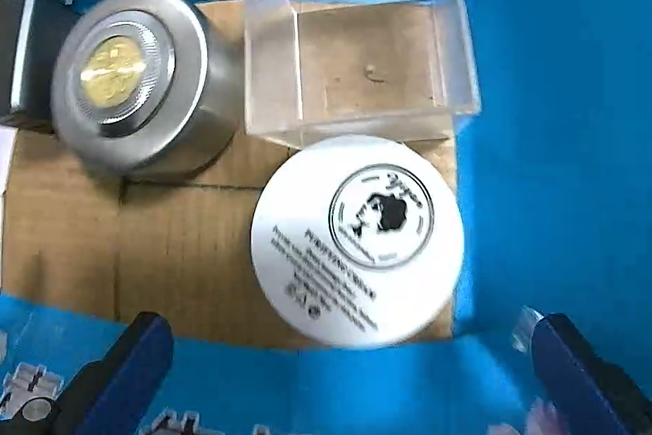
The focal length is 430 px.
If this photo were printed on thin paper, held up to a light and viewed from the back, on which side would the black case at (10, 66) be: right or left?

right

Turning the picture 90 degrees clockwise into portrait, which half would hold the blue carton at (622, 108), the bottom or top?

bottom

